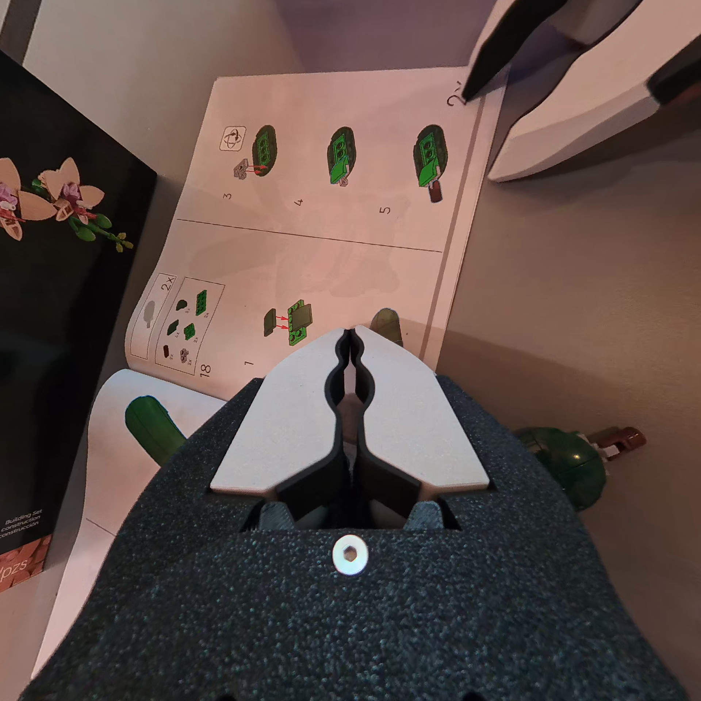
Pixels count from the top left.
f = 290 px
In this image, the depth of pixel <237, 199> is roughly 176 mm.
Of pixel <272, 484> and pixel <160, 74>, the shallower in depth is pixel <272, 484>.
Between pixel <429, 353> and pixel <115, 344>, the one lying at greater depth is pixel <115, 344>.
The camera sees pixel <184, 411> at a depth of 156 mm.
